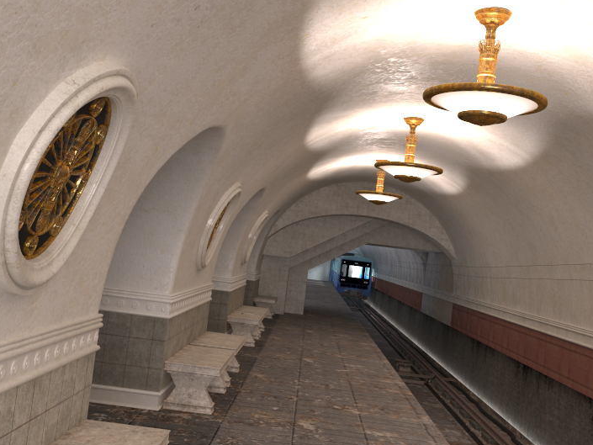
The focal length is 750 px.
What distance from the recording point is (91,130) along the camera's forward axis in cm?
379

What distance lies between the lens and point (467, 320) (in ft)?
62.8

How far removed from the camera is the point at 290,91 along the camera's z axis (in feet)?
24.1

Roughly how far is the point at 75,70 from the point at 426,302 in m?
23.5

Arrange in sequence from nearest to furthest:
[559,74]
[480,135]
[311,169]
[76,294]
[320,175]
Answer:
[76,294], [559,74], [480,135], [311,169], [320,175]

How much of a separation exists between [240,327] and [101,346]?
244 inches

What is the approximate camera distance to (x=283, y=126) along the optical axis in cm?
884

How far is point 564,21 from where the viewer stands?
20.0 feet

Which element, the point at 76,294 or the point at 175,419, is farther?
the point at 175,419

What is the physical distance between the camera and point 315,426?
806cm

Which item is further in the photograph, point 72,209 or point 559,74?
point 559,74

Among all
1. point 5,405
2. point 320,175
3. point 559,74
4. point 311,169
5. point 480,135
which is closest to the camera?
point 5,405

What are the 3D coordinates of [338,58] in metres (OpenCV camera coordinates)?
(0.39, -1.54, 6.98)

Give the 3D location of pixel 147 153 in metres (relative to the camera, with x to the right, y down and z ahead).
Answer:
(-1.01, -0.47, 5.06)

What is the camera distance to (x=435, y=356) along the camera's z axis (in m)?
23.7

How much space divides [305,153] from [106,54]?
29.3 feet

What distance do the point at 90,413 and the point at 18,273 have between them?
4458 millimetres

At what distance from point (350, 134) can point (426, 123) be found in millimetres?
1385

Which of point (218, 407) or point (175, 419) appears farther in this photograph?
point (218, 407)

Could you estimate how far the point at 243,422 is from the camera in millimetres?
7854

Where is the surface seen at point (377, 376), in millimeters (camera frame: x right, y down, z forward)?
(1311, 2499, 12185)

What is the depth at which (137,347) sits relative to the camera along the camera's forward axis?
314 inches

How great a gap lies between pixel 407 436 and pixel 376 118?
15.7 ft
